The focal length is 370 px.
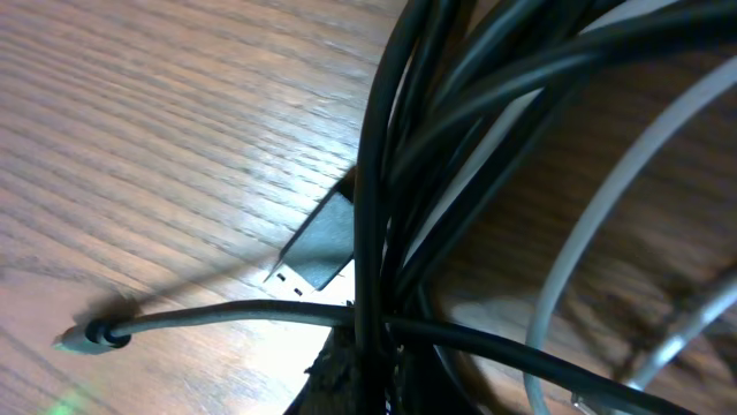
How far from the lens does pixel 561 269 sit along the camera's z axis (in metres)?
0.085

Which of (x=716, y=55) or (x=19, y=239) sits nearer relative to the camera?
(x=716, y=55)

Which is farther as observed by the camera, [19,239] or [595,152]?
[19,239]

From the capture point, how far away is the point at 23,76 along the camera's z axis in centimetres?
10.4

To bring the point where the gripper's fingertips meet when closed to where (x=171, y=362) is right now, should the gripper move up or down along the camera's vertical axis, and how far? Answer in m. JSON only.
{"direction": "down", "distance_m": 0.022}

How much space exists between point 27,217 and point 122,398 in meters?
0.080

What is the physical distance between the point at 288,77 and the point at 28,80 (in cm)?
8.0

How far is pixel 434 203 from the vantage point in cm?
8.4

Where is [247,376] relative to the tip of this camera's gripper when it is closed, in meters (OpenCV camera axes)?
(-0.040, 0.023, 0.032)

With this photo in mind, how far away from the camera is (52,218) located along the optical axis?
0.123 m

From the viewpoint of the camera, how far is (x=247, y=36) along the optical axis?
8.5 cm

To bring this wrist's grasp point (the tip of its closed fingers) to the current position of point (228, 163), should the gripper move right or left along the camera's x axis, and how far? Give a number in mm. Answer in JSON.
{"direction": "left", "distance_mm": 36}

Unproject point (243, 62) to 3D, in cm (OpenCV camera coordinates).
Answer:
(-2.8, -3.3, 8.7)

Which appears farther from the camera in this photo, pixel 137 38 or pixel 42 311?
pixel 42 311

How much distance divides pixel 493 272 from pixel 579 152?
0.109 ft

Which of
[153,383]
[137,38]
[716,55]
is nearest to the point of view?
[716,55]

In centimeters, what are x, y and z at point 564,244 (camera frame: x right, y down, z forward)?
(4.5, 0.9, 8.4)

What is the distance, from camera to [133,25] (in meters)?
0.091

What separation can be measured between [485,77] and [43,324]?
182 mm

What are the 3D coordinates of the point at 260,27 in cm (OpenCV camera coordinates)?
(-2.3, -4.0, 8.3)

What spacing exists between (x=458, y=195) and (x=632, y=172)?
3.5 centimetres

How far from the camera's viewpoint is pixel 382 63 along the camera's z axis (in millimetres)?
74

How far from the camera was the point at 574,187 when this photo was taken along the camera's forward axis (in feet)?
0.259

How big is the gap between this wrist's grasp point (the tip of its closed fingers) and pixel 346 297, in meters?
0.014

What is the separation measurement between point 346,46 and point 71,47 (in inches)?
2.96

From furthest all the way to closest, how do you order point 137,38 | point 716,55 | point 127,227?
point 127,227
point 137,38
point 716,55

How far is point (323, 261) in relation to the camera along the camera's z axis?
3.89 inches
